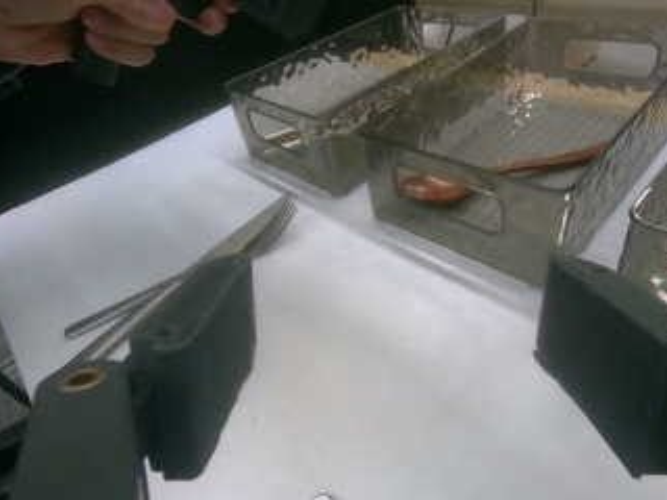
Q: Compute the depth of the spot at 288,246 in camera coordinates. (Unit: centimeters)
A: 36.1 cm
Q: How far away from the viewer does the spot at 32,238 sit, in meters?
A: 0.445 m
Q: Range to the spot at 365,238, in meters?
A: 0.349 m
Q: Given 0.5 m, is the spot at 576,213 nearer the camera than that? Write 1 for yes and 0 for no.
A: 1
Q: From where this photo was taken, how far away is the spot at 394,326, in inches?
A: 11.1 in
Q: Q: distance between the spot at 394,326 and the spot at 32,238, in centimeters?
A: 36.9 cm
